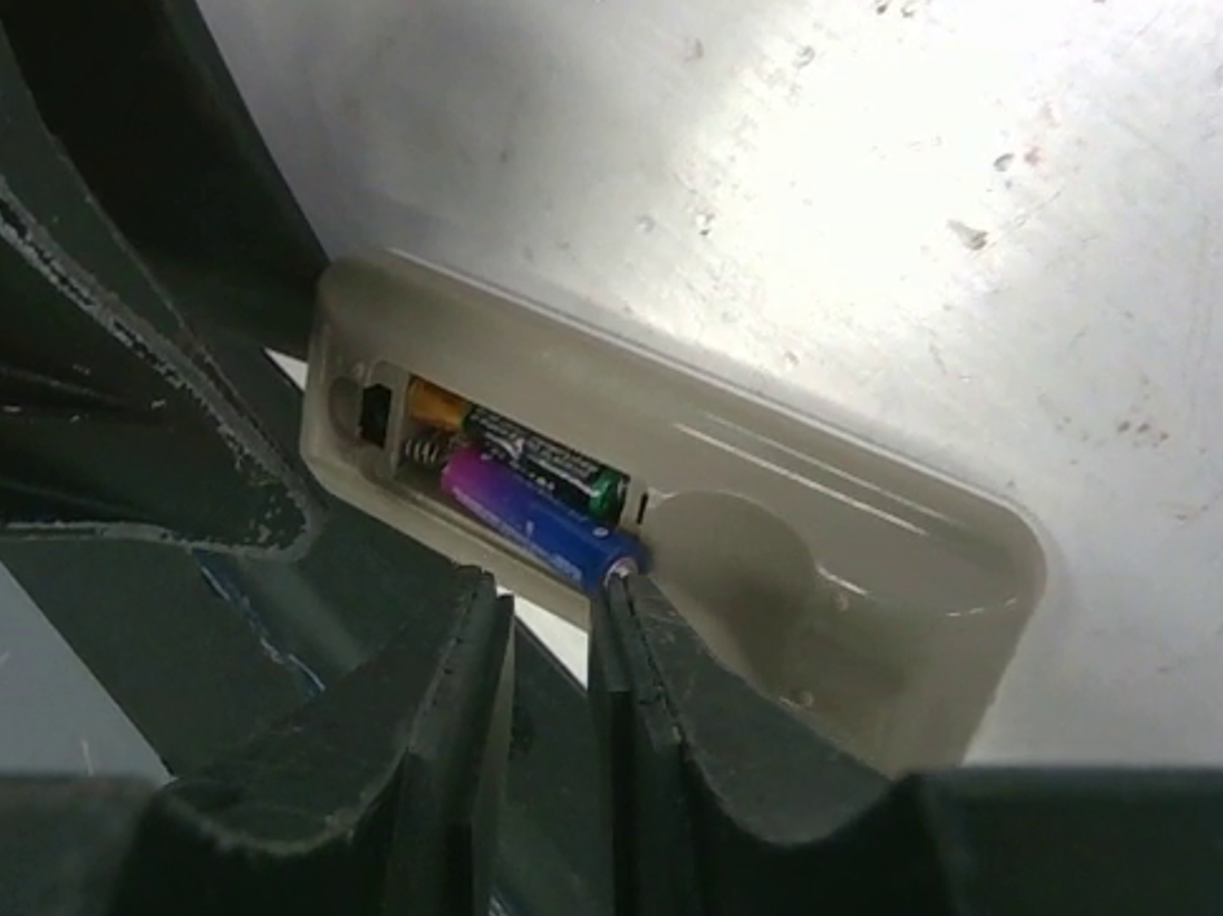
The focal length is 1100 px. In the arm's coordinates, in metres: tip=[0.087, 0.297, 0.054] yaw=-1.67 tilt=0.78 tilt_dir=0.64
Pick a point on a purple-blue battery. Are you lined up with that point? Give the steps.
Purple-blue battery: pixel (508, 505)
Going straight down, the gripper lands at: (637, 529)
Error right in the image ≈ -0.023 m
Error up in the image ≈ 0.000 m
Image right, in the arm's axes = (cos(yaw), sin(yaw)) = (cos(-1.67), sin(-1.67)) = (-0.099, -0.995)
Image up, in the arm's axes = (-sin(yaw), cos(yaw)) = (0.995, -0.099)
Move = error right * image right + error up * image up = -0.023 * (-0.099, -0.995) + 0.000 * (0.995, -0.099) = (0.002, 0.023) m
Target = tip + move = (0.087, 0.297) + (0.002, 0.023) = (0.089, 0.320) m
Length of the move = sqrt(0.002^2 + 0.023^2) = 0.023 m
Lined up (within 0.02 m)? 0.023 >= 0.02, so no
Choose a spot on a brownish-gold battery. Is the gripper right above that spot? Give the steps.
Brownish-gold battery: pixel (432, 405)
Going straight down, the gripper lands at: (637, 529)
Error right in the image ≈ -0.042 m
Error up in the image ≈ 0.013 m
Image right, in the arm's axes = (cos(yaw), sin(yaw)) = (cos(-1.67), sin(-1.67)) = (-0.099, -0.995)
Image up, in the arm's axes = (-sin(yaw), cos(yaw)) = (0.995, -0.099)
Move = error right * image right + error up * image up = -0.042 * (-0.099, -0.995) + 0.013 * (0.995, -0.099) = (0.017, 0.041) m
Target = tip + move = (0.087, 0.297) + (0.017, 0.041) = (0.104, 0.338) m
Length of the move = sqrt(0.017^2 + 0.041^2) = 0.044 m
Lined up (within 0.02 m)? 0.044 >= 0.02, so no
